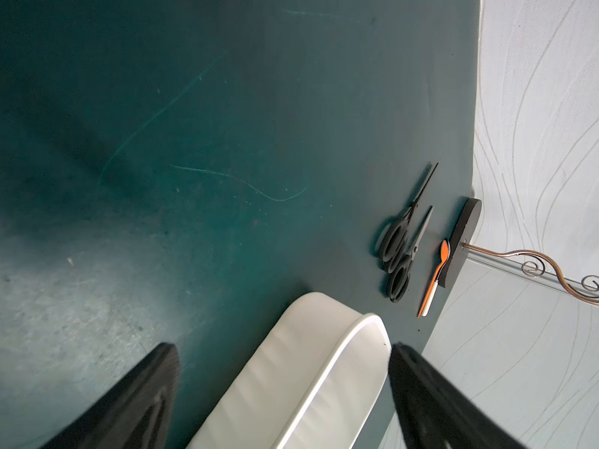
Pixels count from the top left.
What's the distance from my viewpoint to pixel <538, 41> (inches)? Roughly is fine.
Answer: 15
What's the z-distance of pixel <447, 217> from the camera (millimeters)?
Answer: 542
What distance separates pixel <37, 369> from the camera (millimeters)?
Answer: 110
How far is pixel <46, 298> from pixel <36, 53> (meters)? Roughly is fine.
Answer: 0.09
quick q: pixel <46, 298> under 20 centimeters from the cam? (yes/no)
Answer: yes
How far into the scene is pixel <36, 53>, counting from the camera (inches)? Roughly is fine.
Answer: 3
